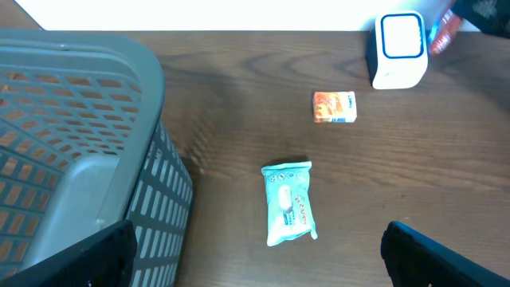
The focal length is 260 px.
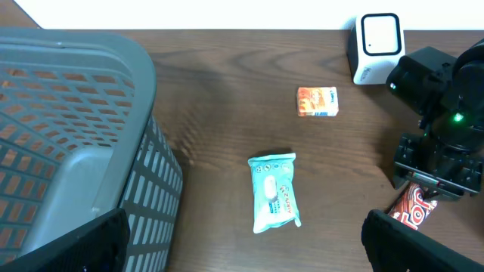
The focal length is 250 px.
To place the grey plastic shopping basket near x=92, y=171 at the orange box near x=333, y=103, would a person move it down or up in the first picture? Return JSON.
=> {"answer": "up"}
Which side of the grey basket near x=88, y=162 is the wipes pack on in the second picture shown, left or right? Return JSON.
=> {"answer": "right"}
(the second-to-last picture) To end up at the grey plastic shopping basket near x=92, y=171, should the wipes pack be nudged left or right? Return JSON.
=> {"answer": "left"}
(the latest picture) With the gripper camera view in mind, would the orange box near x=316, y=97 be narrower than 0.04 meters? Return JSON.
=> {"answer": false}
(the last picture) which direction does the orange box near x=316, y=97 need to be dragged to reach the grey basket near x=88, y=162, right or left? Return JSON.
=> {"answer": "left"}
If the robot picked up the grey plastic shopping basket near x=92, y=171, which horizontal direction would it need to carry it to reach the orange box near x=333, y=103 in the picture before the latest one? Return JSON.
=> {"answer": "right"}
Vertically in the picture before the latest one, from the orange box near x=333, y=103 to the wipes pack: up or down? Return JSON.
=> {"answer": "down"}
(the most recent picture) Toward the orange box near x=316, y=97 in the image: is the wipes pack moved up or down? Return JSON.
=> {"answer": "up"}
